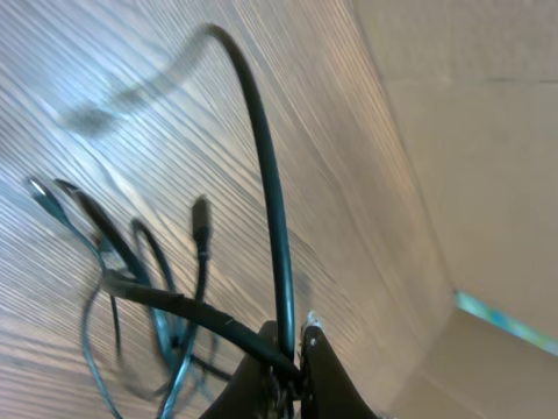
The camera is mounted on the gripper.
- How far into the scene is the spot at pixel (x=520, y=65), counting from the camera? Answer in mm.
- about 418 mm
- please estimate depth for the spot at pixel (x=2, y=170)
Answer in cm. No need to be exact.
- about 33 cm
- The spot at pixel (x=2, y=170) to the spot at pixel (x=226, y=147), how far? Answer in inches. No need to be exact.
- about 9 in
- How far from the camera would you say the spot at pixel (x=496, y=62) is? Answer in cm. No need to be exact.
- about 43 cm
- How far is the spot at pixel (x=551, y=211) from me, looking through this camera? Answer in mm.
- about 549 mm
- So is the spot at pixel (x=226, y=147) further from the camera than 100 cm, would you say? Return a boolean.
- false
